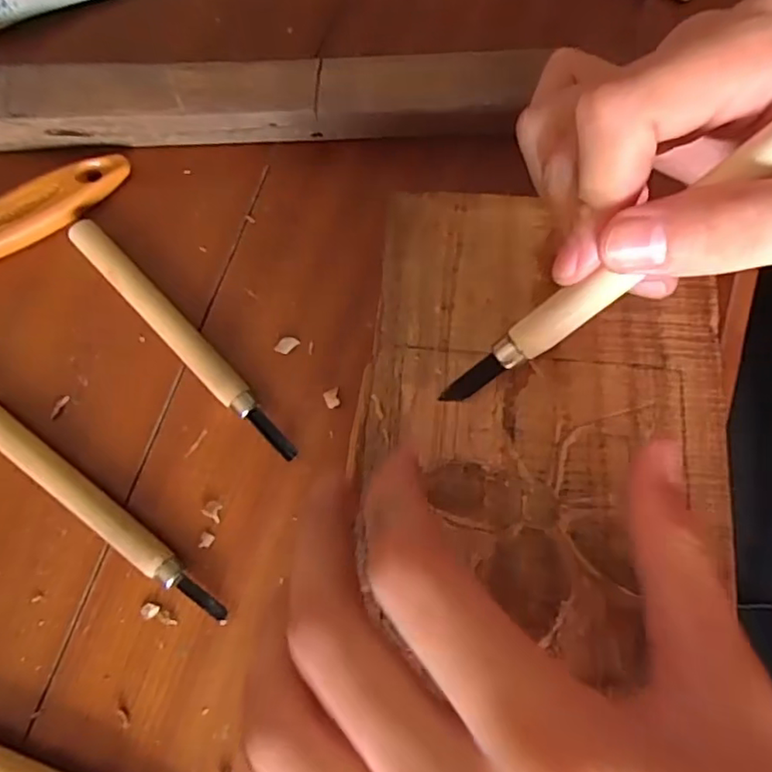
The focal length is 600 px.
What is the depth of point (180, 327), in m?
0.23
